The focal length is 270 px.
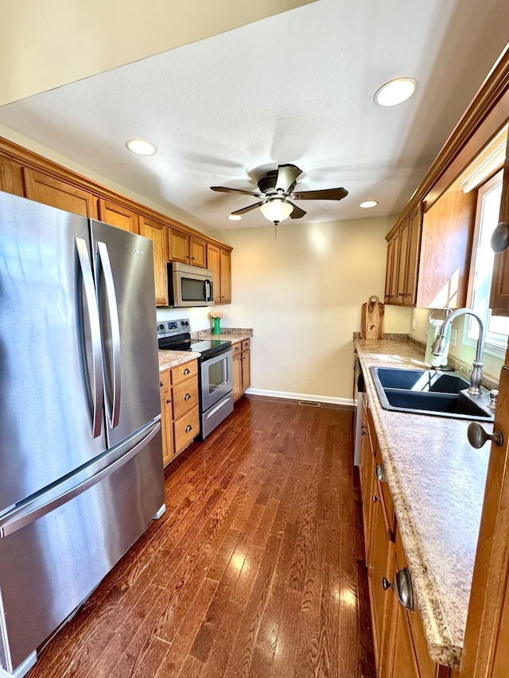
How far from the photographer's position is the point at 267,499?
1.97 metres

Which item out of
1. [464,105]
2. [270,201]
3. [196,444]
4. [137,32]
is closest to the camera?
[137,32]

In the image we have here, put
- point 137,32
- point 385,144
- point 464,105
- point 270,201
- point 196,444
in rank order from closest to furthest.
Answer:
1. point 137,32
2. point 464,105
3. point 385,144
4. point 270,201
5. point 196,444

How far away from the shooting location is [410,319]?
3312 mm

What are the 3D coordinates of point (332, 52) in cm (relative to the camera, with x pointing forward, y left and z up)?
(110, -32, 118)

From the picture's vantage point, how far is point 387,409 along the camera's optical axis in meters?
1.25

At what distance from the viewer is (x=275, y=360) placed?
156 inches

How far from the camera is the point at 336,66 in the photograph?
1166 mm

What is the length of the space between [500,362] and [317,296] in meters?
2.35

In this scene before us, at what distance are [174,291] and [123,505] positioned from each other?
1846mm

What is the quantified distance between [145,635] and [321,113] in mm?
2667

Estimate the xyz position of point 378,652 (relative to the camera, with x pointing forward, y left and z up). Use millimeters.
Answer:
(970, -448, -1132)

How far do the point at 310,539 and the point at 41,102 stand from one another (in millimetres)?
2845

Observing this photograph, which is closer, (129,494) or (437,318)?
(129,494)

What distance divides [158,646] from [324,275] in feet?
11.7

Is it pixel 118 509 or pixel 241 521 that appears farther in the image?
pixel 241 521

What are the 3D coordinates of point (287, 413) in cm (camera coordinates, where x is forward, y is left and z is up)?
(345, -42, -96)

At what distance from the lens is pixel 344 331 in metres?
3.63

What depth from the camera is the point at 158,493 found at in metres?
1.76

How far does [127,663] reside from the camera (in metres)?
1.09

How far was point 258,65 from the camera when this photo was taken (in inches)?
46.2

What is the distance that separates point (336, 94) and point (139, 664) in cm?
267

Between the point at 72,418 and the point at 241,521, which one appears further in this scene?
the point at 241,521
